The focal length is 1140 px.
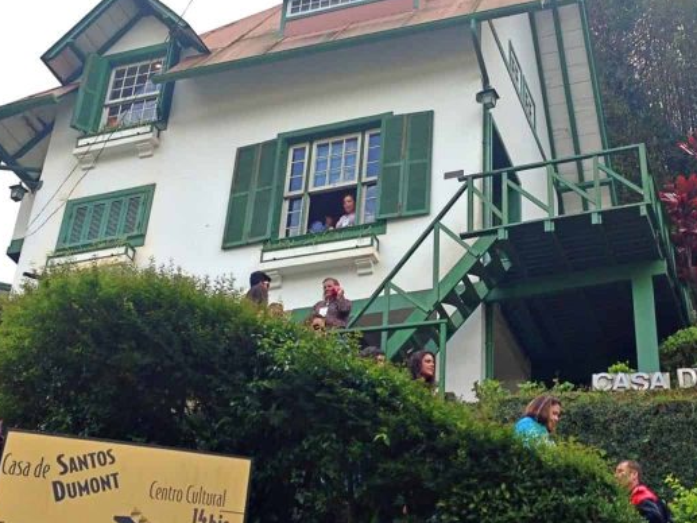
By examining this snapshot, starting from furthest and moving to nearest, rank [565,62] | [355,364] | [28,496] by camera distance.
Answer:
[565,62] > [355,364] > [28,496]

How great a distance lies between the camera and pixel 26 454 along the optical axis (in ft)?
24.0

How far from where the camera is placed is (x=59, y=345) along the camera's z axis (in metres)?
9.83

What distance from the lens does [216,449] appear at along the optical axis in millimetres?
9501

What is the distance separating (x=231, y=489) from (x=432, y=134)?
870 centimetres

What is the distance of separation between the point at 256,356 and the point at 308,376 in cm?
54

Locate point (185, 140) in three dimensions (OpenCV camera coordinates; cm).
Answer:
(-242, -181, 1741)

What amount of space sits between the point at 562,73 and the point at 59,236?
9.31 metres

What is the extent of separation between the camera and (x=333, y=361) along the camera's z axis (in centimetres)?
914

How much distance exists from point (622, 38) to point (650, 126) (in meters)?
2.86

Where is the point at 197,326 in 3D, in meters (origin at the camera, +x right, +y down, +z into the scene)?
(-1.23, 0.53, 9.62)

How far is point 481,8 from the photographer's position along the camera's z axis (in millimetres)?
15490

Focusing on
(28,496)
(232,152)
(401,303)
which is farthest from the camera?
(232,152)

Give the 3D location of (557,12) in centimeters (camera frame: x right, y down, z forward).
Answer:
(377, -451, 2029)

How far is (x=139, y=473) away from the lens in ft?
24.5

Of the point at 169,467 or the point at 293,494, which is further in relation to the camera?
the point at 293,494

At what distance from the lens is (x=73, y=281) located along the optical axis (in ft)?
32.4

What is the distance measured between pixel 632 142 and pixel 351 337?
20.2 m

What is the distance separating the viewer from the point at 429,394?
9040 mm

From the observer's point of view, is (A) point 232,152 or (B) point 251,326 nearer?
(B) point 251,326

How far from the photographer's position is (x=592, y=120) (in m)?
21.4

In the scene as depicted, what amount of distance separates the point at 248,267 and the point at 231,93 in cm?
318
